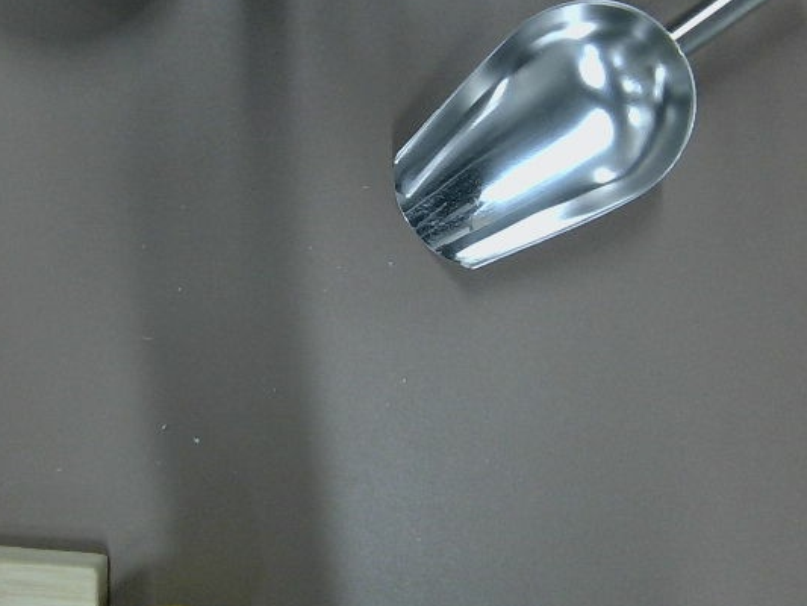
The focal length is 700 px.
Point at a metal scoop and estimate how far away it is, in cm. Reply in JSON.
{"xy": [576, 117], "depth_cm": 34.7}
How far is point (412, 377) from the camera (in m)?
0.375
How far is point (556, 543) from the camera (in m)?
0.375
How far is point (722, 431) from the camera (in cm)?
36.7
